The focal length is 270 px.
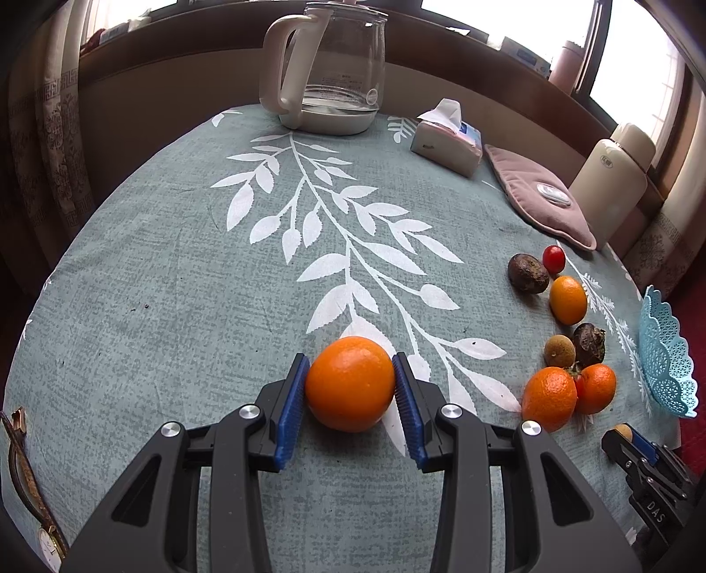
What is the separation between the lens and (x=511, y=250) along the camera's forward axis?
0.768 feet

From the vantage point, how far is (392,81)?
405mm

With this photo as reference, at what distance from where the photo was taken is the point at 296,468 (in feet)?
0.316

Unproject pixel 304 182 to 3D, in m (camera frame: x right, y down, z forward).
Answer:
(-0.039, -0.094, 0.218)

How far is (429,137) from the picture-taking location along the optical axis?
0.302 m

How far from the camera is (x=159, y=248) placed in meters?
0.144

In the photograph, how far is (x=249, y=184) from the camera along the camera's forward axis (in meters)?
0.198

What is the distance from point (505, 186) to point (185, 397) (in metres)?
0.406

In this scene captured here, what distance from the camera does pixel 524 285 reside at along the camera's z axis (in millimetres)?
189

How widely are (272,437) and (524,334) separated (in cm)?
18.5

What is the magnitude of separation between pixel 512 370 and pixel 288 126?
36.4 cm

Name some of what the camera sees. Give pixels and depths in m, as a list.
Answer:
- orange (350, 388): 0.095 m
- leaf-print tablecloth (177, 287): 0.133 m

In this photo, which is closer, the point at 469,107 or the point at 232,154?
the point at 232,154

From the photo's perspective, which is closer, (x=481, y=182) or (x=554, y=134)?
(x=481, y=182)

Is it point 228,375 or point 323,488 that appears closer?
point 323,488

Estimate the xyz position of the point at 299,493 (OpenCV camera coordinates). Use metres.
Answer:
(-0.021, 0.085, 0.089)

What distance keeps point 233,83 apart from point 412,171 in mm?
436

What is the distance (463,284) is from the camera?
7.43 inches
